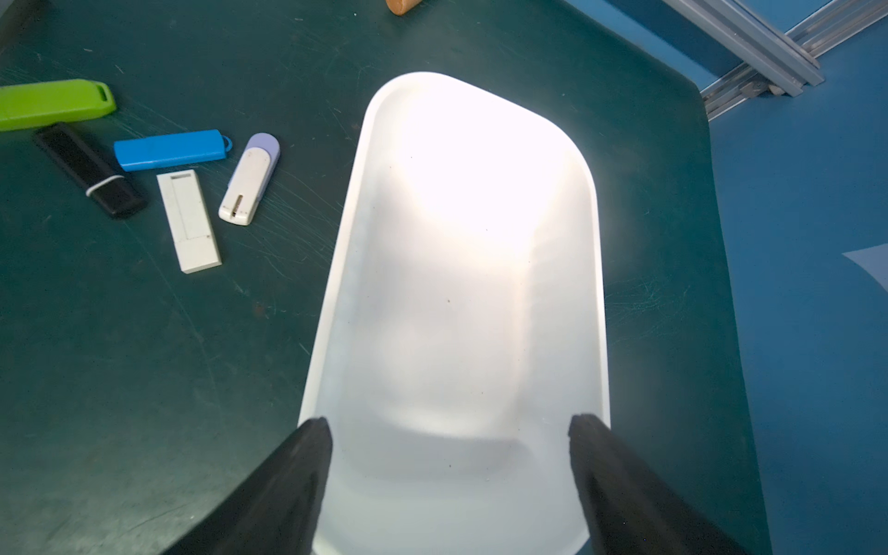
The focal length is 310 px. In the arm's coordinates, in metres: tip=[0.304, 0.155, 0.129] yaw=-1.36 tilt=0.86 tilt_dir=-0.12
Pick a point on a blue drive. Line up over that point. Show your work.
Blue drive: pixel (177, 149)
Where the gripper would land: (376, 413)
Error right in the image ≈ -0.136 m
Error up in the image ≈ 0.143 m
Image right, in the arm's axes = (cos(yaw), sin(yaw)) = (cos(-1.36), sin(-1.36)) = (0.209, -0.978)
Image up, in the arm's axes = (-sin(yaw), cos(yaw)) = (0.978, 0.209)
Move = error right × image right + error up × image up = -0.136 × (0.209, -0.978) + 0.143 × (0.978, 0.209) = (0.111, 0.163) m
Target = tip + move = (0.304, 0.155) + (0.111, 0.163) = (0.415, 0.318) m
Distance to move = √(0.111² + 0.163²) = 0.197 m
Lined up already (within 0.02 m)? 0.197 ≥ 0.02, so no
